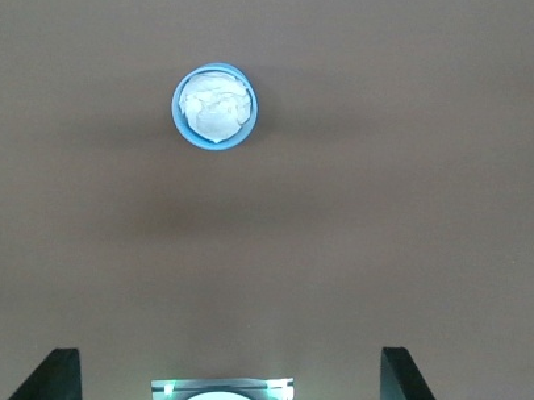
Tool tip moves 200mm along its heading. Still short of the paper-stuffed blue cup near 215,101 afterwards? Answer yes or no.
Yes.
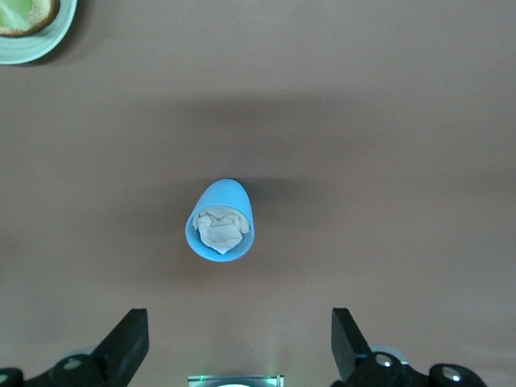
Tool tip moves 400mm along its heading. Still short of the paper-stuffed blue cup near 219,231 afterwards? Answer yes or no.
No.
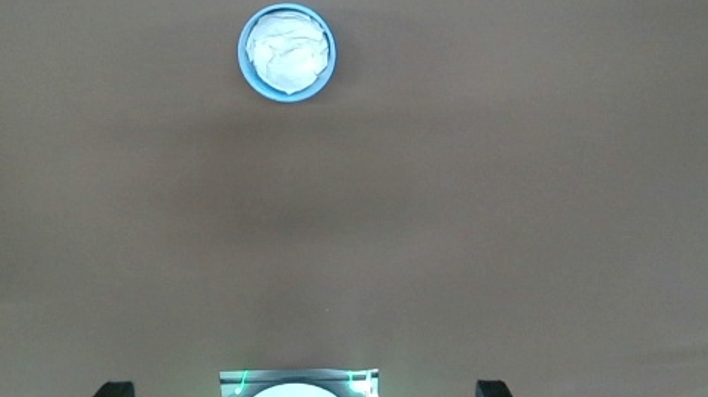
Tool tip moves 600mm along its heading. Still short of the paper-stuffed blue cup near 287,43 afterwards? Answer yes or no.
No.
